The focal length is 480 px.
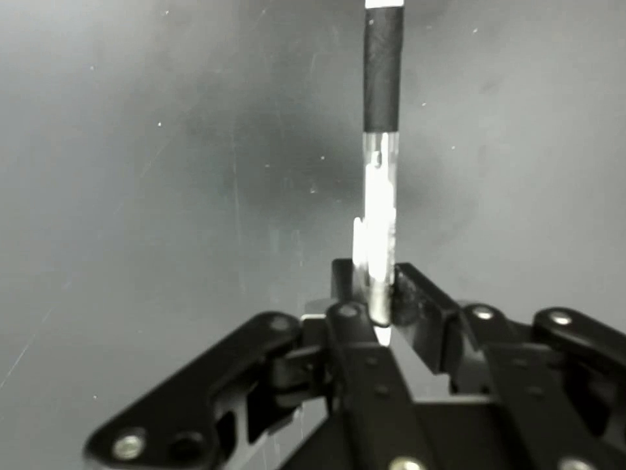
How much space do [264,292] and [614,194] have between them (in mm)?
198

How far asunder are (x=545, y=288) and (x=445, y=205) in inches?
3.03

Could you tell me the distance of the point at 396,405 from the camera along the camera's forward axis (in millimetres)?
85

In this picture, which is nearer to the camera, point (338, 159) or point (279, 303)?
point (338, 159)

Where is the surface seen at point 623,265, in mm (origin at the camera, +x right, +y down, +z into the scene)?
(173, 17, 274)

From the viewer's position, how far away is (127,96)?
25.0 cm

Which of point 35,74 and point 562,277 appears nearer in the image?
point 35,74

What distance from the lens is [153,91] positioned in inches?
9.80

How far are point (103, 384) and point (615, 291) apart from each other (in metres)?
0.32

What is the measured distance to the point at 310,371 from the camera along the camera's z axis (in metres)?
0.12

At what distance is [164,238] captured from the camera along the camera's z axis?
0.27 meters

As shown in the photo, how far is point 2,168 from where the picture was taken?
26.3 cm

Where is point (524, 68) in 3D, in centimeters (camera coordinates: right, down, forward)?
(10.5, -8.3, 24.4)

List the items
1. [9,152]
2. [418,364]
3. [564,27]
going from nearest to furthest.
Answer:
[418,364] < [564,27] < [9,152]

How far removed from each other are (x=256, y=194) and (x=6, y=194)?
0.475 feet

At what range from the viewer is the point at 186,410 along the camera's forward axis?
89 mm

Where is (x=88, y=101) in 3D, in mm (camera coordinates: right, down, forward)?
(-120, -71, 251)

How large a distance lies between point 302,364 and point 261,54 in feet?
0.58

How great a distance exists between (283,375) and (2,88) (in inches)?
9.26

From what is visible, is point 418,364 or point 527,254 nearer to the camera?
point 418,364

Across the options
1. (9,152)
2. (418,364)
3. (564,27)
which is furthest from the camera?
(9,152)

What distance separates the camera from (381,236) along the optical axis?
156 millimetres

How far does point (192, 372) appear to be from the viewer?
0.10 m
